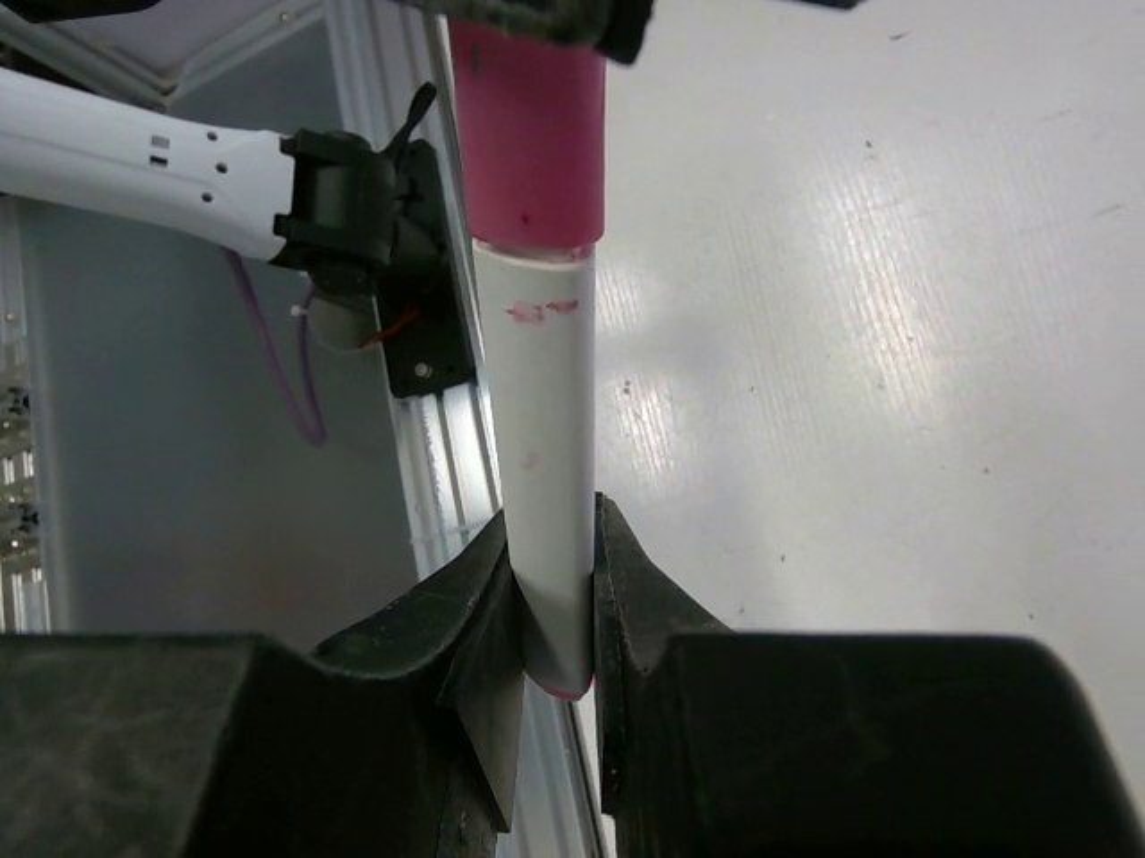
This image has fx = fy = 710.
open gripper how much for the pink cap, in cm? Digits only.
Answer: 1.3
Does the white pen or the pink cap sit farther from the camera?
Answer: white pen
